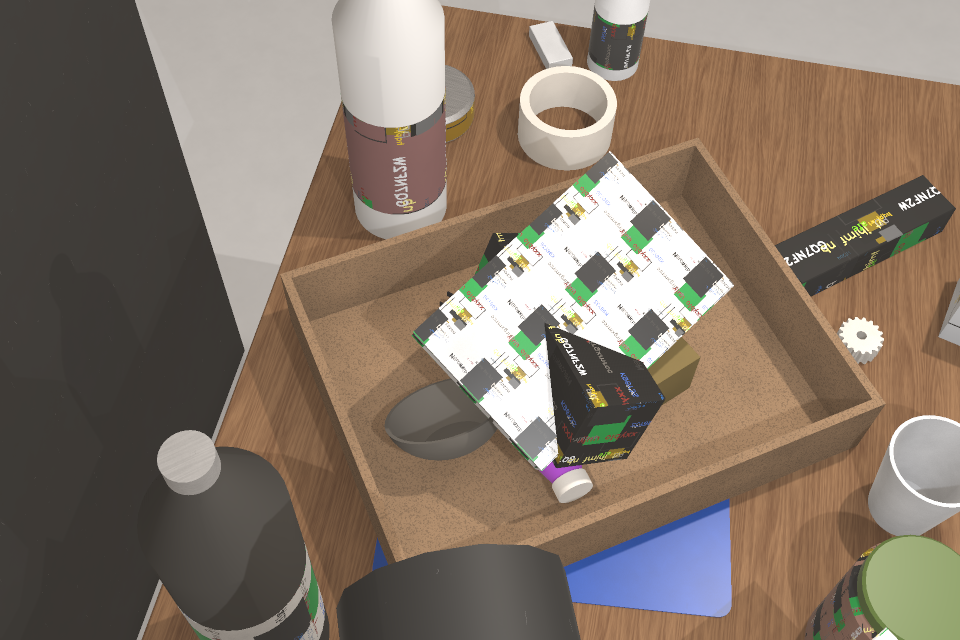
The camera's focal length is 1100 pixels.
(1) How far does the camera sit from the bottle at (x=229, y=544)? (in inches)
Solution: 23.8 inches
(2) Of the two, the spot at pixel (x=182, y=55) and the box at (x=866, y=235), which is closest to the camera?
Solution: the box at (x=866, y=235)
(3) I'd like the distance from the camera to the gear at (x=861, y=339). (in inches)
Solution: 38.5 inches
(4) Check if the spot at pixel (x=481, y=317) is closer to camera than the spot at pixel (x=312, y=73).
Solution: yes
(5) Roughly how much farther back than the spot at pixel (x=912, y=567) is the spot at pixel (x=462, y=515)? (in inches)
Solution: 6.2 inches
(6) what is distance of the spot at pixel (x=584, y=102) to the camera
(in inches)
Solution: 44.0 inches
